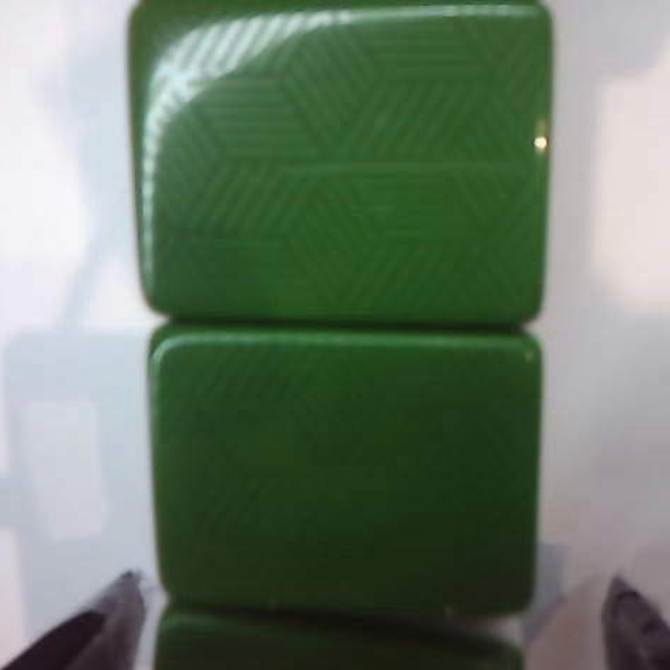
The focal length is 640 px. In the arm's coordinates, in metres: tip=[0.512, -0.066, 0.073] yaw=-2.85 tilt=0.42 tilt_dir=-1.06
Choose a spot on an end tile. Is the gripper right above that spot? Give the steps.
End tile: at (346, 471)
Spot straight below the gripper: (368, 601)
Gap right in the image ≈ 0.000 m
Gap up in the image ≈ 0.026 m
Image right, in the arm's axes = (cos(yaw), sin(yaw)) = (cos(-2.85), sin(-2.85)) = (-0.958, -0.287)
Image up, in the arm's axes = (-sin(yaw), cos(yaw)) = (0.287, -0.958)
Move = gap right × image right + gap up × image up = 0.000 × (-0.958, -0.287) + 0.026 × (0.287, -0.958) = (0.007, -0.025) m
New position = tip + move = (0.512, -0.066) + (0.007, -0.025) = (0.519, -0.091) m
Distance to move = √(0.007² + (-0.025)²) = 0.026 m
Lined up (within 0.02 m)? 0.026 ≥ 0.02, so no
